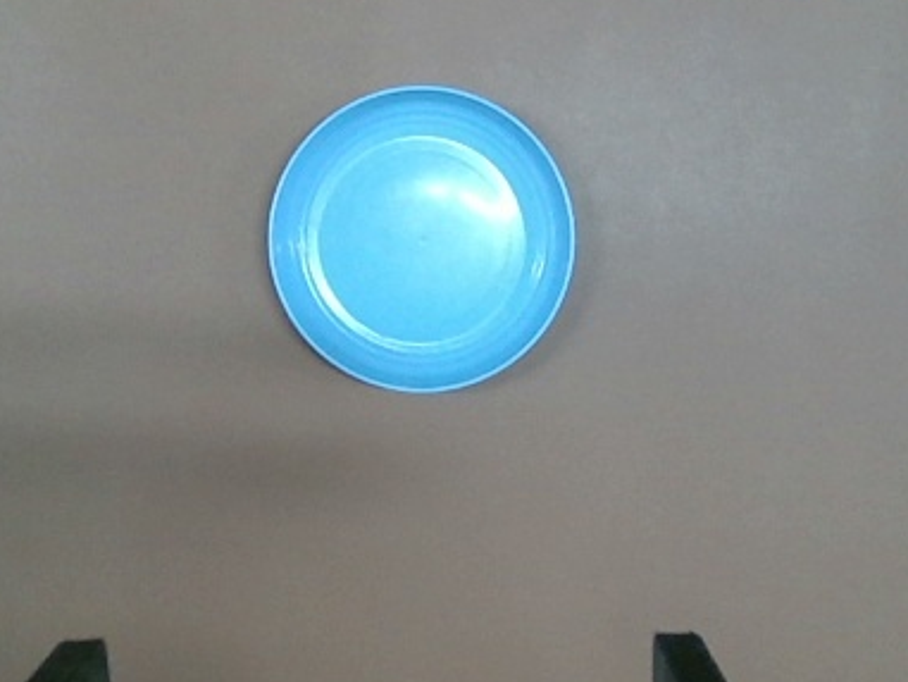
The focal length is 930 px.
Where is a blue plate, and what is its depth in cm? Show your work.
Pixel: (423, 213)
Edges: (270, 238), (573, 238)
Span in pixels = 573 - 270 = 303 px
Real span ≈ 19.8 cm
Depth = focal length × real span / span in pixels = 930 × 19.8 / 303 = 60.8 cm
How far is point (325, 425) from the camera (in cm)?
63.4
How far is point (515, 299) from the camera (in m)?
0.62
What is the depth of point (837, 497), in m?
0.64
